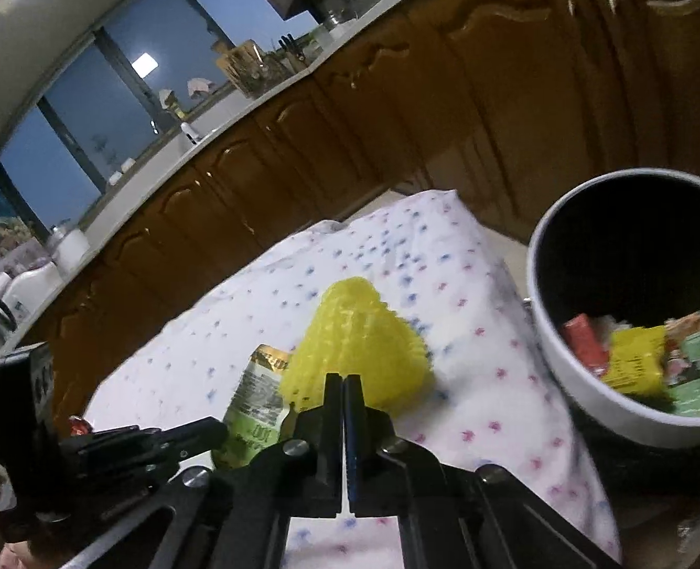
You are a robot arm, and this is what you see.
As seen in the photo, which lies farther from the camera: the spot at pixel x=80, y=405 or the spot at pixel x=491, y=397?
spot at pixel x=80, y=405

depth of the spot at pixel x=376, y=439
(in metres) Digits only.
0.085

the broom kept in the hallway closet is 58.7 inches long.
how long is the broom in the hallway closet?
the broom is 58.7 inches long.

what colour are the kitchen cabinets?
brown

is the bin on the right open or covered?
open

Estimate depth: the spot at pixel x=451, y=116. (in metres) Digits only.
0.756

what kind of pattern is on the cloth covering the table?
it has small pink and blue marks scattered over a white background.

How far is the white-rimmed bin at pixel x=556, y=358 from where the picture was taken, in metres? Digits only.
0.138

